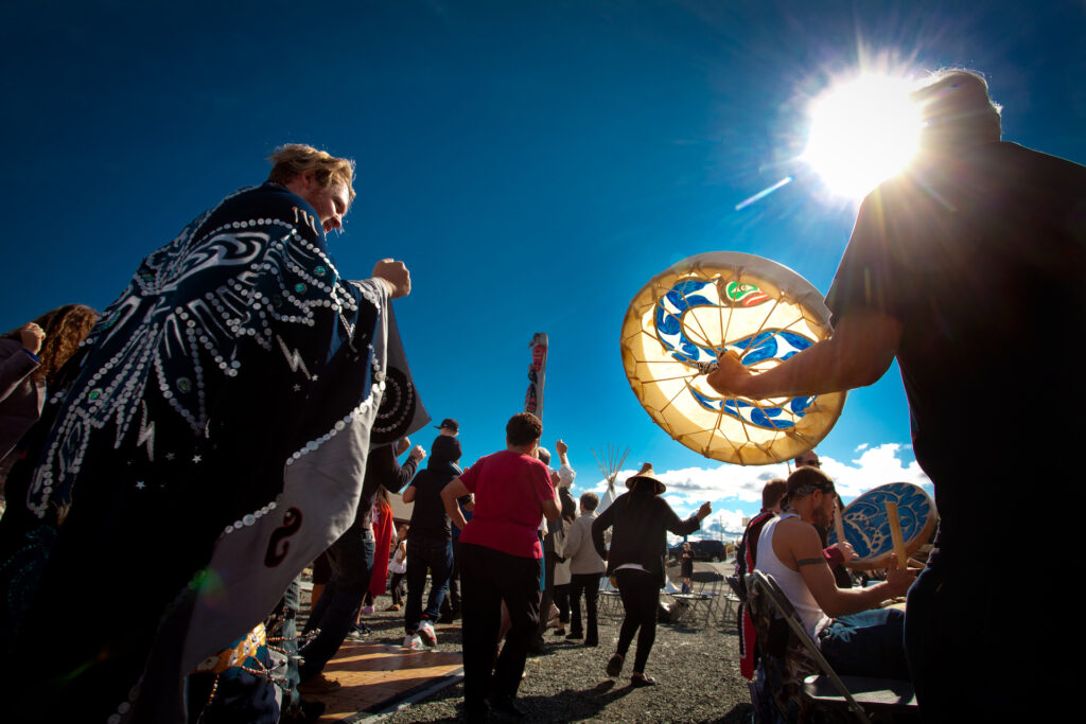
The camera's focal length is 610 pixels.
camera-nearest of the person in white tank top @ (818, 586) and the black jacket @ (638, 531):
person in white tank top
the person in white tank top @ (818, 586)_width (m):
0.45
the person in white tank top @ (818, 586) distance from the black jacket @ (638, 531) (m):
2.02
